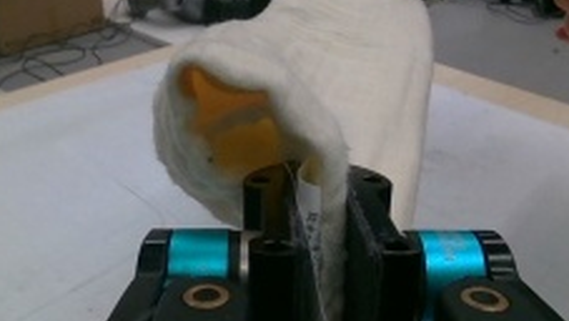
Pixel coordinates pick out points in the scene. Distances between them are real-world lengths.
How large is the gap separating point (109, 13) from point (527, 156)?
101.62 inches

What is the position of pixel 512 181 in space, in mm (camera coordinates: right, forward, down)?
(165, 404, 16)

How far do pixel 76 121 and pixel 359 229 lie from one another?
398 millimetres

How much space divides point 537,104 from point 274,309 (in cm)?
54.2

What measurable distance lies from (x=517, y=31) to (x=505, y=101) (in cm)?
273.7

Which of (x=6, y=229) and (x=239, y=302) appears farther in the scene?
(x=6, y=229)

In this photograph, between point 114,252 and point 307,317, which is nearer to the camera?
point 307,317

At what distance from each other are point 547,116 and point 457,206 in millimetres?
216

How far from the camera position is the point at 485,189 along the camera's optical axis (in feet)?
1.288

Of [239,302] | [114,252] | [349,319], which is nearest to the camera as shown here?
[239,302]

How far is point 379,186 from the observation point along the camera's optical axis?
109mm

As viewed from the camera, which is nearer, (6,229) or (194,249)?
(194,249)

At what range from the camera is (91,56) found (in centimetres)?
228.1

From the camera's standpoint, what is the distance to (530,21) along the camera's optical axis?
315.4 centimetres

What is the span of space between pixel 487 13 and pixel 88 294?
335.5 cm

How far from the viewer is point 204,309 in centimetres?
6.7

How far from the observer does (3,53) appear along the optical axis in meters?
2.252

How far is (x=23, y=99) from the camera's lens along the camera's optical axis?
0.471 m

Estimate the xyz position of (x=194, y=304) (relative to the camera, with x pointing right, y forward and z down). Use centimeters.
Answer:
(-1.2, 6.8, 1.8)

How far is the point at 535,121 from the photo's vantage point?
48.9cm

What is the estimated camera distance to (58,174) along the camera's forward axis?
0.375m

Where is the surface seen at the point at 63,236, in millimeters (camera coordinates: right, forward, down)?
(-133, 318, 46)

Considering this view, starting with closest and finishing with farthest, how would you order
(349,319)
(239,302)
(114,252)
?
(239,302), (349,319), (114,252)
